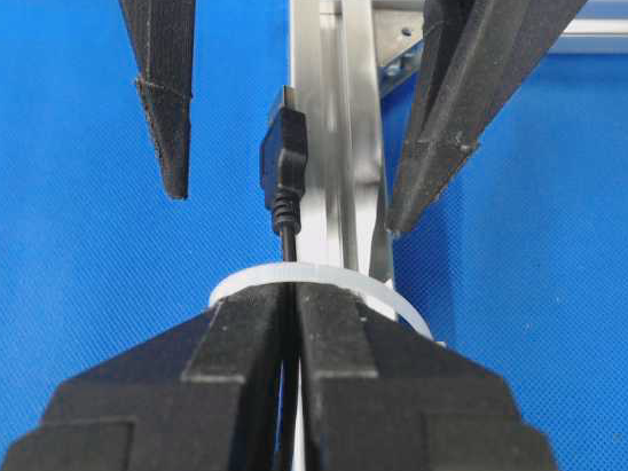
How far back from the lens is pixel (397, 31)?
Maybe 27.7 cm.
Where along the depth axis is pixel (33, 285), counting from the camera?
Maybe 24.1 cm.
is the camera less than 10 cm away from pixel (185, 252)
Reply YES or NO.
NO.
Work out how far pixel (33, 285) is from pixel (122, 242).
approx 3.2 cm
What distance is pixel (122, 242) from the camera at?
Depth: 25.0 cm.
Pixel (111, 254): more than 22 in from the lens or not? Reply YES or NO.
NO.
